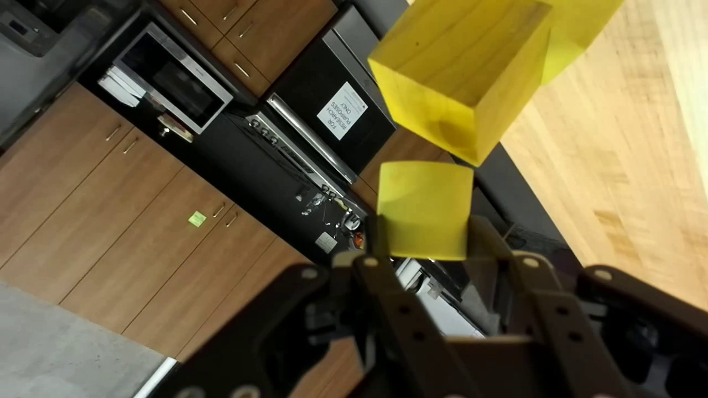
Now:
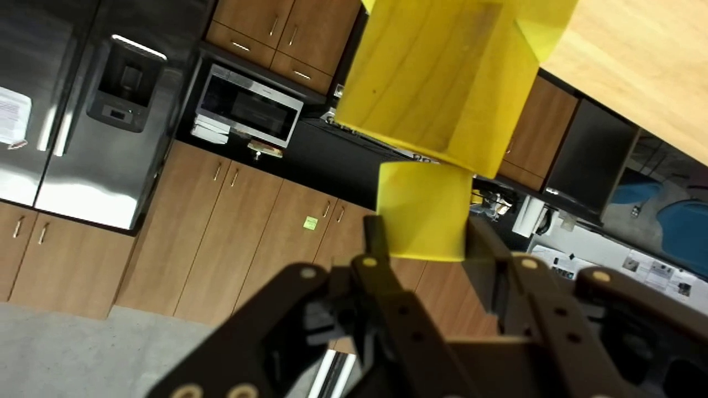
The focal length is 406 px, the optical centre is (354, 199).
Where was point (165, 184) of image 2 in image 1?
[45, 124]
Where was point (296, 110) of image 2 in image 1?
[223, 102]
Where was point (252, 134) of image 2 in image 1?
[168, 107]
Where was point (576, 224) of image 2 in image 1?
[440, 295]
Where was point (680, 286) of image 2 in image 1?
hidden
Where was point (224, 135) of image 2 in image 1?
[136, 98]
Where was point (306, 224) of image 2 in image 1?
[192, 219]
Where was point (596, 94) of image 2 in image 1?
[520, 160]
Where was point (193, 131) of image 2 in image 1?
[101, 81]
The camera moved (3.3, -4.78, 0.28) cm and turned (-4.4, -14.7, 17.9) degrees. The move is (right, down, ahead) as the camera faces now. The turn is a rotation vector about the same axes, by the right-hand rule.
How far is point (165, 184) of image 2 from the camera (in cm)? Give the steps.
Match in image 1: (45, 124)
Lens distortion: small
With the camera's turn undone = (45, 124) rotated by (4.4, 14.7, -17.9) degrees = (171, 176)
Shift in y = 176 - 184 = -8 px, too small to triangulate
Estimated depth ≈ 238.5 cm
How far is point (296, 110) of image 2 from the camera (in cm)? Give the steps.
Match in image 1: (223, 102)
Lens distortion: small
With the camera's turn undone = (223, 102) rotated by (4.4, 14.7, -17.9) degrees = (302, 103)
Shift in y = 103 - 110 = -7 px, too small to triangulate
Estimated depth ≈ 246.6 cm
